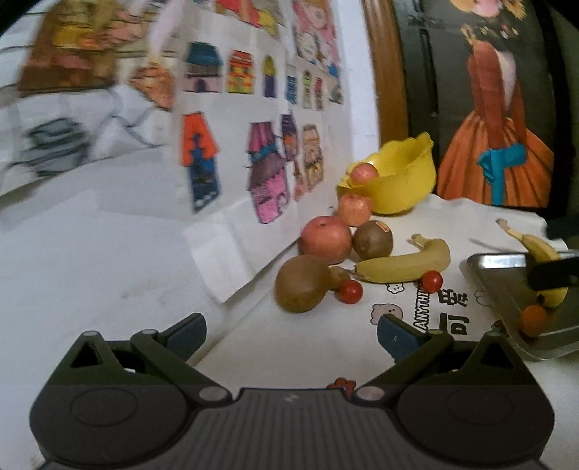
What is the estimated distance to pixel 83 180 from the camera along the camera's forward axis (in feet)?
0.373

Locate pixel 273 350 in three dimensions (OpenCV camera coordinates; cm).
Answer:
(-1.5, 8.6, 21.9)

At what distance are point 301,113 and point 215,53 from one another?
19.0 centimetres

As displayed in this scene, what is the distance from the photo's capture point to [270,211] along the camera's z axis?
29.6 cm

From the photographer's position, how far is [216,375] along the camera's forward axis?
194 mm

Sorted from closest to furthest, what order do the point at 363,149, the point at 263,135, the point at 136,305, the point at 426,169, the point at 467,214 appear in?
the point at 136,305
the point at 263,135
the point at 426,169
the point at 467,214
the point at 363,149

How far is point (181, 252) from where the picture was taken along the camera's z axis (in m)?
0.192

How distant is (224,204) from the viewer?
231 mm

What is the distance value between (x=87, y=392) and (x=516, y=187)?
3.908ft

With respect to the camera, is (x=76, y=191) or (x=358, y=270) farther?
(x=358, y=270)

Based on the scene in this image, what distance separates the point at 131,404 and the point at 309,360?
17.8 centimetres

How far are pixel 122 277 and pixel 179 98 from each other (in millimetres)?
134

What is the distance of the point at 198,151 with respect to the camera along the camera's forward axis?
0.636 ft

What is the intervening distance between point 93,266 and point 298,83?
1.138 feet

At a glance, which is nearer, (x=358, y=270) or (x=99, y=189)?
(x=99, y=189)

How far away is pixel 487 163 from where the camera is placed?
2.427ft

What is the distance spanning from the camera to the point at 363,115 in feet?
2.012

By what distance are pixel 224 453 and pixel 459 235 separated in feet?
1.572

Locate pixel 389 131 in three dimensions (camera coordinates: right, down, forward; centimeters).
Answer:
(25.0, -30.3, 60.3)

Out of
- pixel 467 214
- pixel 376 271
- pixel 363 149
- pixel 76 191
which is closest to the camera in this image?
pixel 76 191

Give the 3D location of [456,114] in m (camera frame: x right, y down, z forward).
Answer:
(0.556, -0.461, 0.694)

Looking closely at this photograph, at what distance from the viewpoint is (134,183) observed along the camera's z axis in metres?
0.148

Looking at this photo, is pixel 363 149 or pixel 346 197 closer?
pixel 346 197
